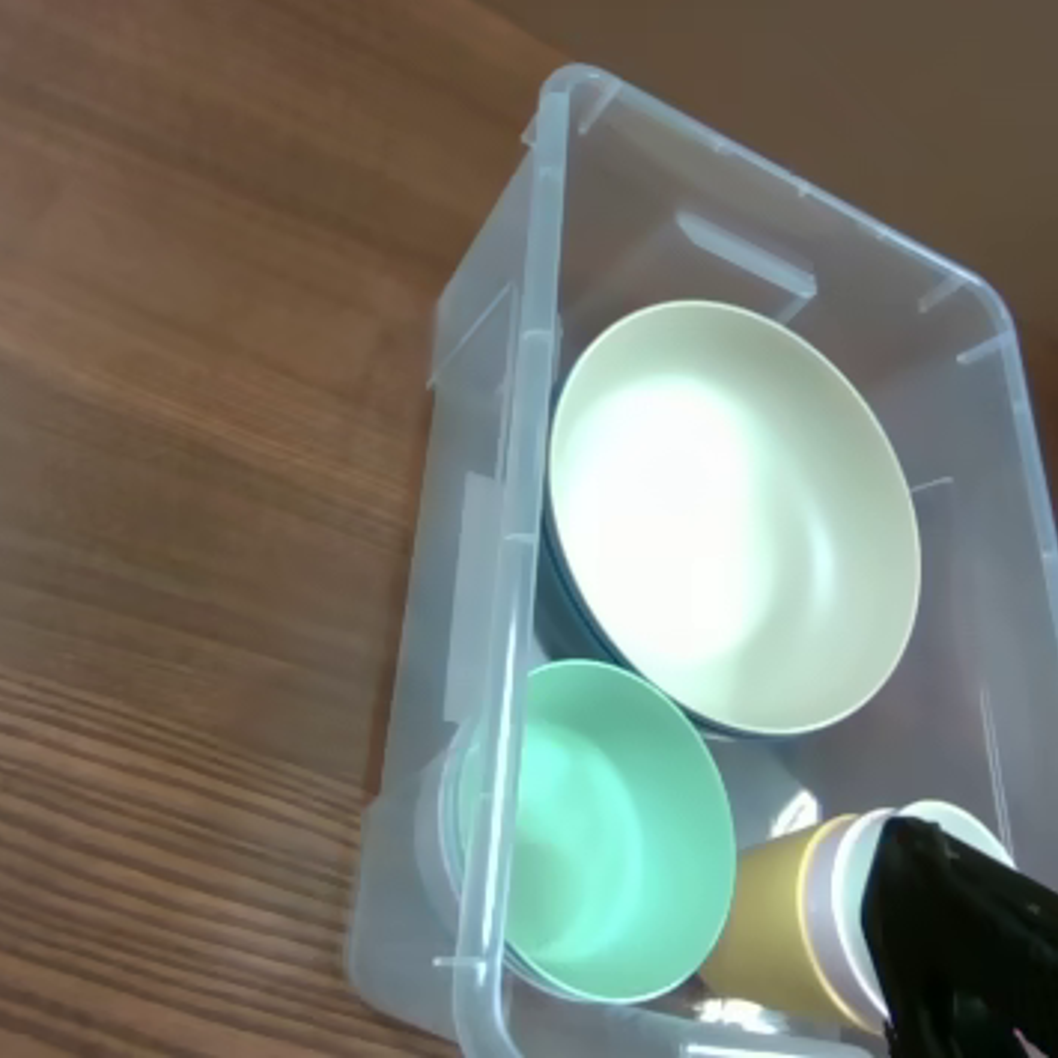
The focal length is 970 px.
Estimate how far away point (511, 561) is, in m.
0.30
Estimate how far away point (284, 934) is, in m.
0.35
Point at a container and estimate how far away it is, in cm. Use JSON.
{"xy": [642, 219], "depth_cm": 46.2}
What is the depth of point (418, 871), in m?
0.34
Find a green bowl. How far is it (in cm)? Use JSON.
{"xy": [624, 818], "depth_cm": 40.1}
